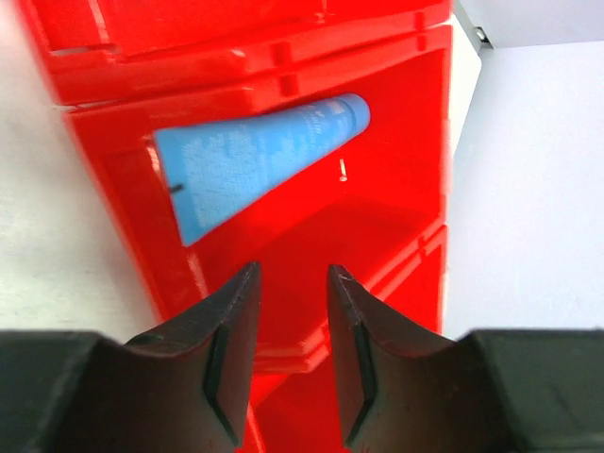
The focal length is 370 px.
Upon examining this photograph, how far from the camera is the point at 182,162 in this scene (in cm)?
13.6

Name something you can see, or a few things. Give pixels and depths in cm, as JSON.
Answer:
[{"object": "blue tube", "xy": [256, 160], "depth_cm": 16.6}, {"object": "red bin", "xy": [396, 180], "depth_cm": 24.3}]

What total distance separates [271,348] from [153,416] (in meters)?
0.118

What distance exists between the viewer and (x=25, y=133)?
0.137 meters

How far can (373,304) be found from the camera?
0.321 ft

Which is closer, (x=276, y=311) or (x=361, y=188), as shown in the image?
(x=276, y=311)

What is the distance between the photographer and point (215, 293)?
0.350 feet

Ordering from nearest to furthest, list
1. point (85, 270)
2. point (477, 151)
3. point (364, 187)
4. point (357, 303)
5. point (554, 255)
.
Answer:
point (357, 303) → point (85, 270) → point (364, 187) → point (554, 255) → point (477, 151)

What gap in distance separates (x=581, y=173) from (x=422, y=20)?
302 mm

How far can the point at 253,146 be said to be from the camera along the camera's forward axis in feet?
0.536

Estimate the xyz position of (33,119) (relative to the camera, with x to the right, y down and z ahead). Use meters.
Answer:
(-0.100, -0.040, 0.137)

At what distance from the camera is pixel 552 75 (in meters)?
0.398

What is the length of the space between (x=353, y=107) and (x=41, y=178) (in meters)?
0.163

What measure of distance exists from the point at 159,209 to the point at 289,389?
0.196 metres

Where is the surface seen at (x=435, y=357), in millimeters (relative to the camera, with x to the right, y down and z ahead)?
(15, 15, 41)

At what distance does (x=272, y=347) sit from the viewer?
16.4 cm

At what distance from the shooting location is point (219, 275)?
0.212 m

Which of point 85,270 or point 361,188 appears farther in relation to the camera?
point 361,188
